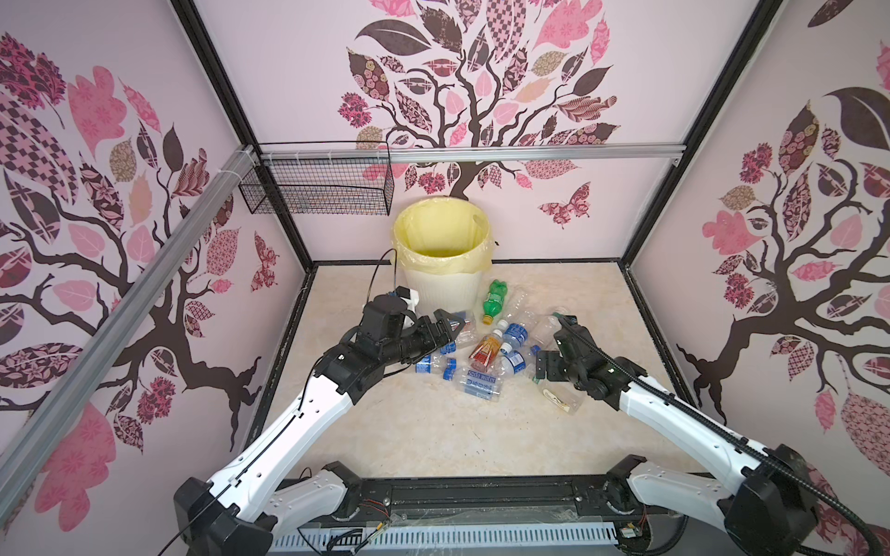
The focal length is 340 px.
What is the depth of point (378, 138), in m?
0.93
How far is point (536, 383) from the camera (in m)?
0.91
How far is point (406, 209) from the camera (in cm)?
95.9
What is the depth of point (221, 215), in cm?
81.8
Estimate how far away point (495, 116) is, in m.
0.89
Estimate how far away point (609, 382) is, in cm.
56.8
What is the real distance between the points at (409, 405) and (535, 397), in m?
0.34
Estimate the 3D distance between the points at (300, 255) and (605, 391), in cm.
105.6
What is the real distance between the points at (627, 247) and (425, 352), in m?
0.97
